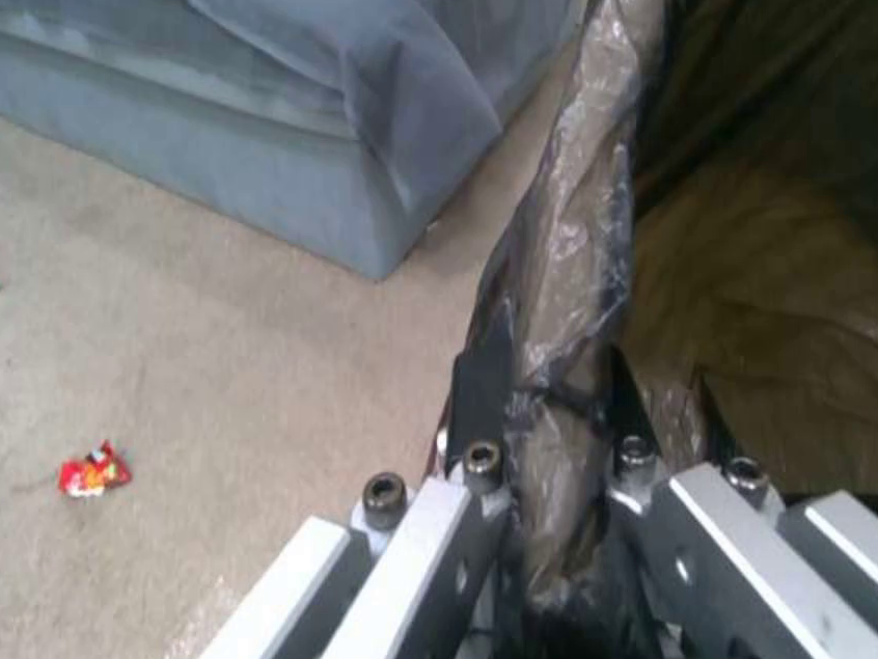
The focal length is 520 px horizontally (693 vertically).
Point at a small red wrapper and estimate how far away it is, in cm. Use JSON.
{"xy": [101, 471], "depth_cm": 50.7}
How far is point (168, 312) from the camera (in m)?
0.642
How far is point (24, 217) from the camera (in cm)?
77.4
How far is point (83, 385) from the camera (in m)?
0.572
